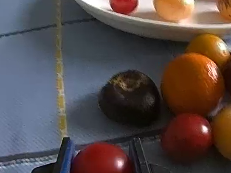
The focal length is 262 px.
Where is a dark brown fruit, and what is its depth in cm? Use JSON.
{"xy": [129, 97], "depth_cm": 18.0}
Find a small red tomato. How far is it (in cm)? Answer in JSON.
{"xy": [102, 172], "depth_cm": 10.1}
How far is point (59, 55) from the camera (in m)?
0.25
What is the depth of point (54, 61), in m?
0.24
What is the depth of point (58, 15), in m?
0.31
